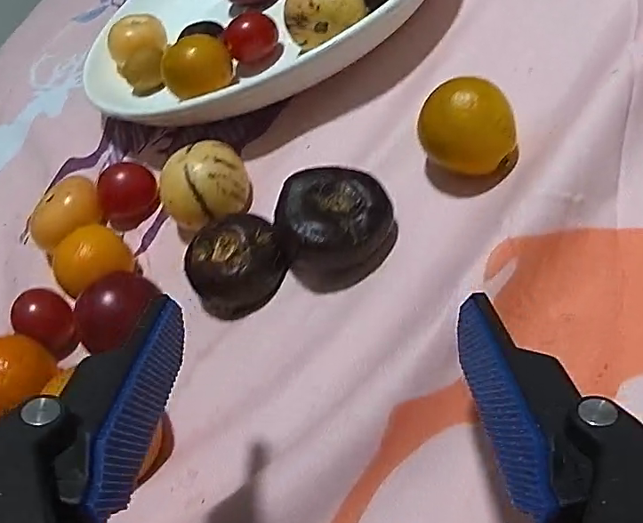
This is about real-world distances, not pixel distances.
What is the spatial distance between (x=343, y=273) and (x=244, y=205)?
65 millimetres

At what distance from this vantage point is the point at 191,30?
0.964ft

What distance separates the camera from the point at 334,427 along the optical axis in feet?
0.521

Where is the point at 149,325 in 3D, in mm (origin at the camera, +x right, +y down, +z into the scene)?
(-35, 14, 109)

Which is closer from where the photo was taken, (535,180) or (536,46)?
(535,180)

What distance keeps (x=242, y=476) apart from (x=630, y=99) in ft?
0.621

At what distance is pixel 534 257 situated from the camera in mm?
162

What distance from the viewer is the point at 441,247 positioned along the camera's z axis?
0.617 feet

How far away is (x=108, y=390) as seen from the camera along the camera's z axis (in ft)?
0.291

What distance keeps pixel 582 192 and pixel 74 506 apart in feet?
0.555

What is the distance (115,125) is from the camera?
0.315m

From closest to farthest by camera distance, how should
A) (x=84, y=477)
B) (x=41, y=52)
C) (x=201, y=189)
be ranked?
(x=84, y=477), (x=201, y=189), (x=41, y=52)

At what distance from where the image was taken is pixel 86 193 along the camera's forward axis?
25.6cm

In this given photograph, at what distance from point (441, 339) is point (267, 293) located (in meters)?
0.075

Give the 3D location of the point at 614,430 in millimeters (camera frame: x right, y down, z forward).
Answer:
(45, 28, 75)

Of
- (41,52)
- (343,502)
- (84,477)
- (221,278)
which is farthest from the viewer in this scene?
(41,52)

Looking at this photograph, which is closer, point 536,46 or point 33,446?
point 33,446

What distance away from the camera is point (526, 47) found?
22.6 centimetres

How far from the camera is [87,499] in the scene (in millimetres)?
69

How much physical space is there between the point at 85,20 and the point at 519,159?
1.545 feet

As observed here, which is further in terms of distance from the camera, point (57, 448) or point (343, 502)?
point (343, 502)

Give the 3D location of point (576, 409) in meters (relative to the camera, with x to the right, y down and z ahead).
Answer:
(0.040, 0.025, 0.080)

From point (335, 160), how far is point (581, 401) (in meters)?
0.171
